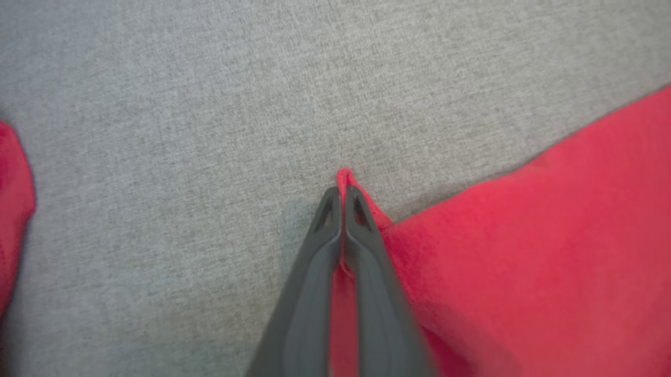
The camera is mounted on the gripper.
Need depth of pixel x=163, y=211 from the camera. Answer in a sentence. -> The distance between the lens and pixel x=163, y=211 is 0.099 metres.
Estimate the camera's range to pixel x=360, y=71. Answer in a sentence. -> Seen from the camera, pixel x=360, y=71 lies at a depth of 0.104 metres.
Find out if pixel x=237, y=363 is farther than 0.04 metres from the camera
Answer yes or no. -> yes
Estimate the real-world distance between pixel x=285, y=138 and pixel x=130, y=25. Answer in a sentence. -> The distance separating pixel x=285, y=138 and pixel x=130, y=25 is roughly 0.093 metres.
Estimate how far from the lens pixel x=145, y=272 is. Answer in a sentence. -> The camera is separated from pixel x=145, y=272 by 0.096 metres.
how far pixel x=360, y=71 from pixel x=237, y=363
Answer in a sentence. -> In the real scene, pixel x=360, y=71 and pixel x=237, y=363 are separated by 0.121 metres, point to point.
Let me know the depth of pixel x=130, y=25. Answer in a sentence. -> Pixel x=130, y=25 appears at a camera distance of 0.112 metres.
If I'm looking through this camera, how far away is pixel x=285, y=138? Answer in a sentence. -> Measured from the camera, pixel x=285, y=138 is 0.101 metres away.
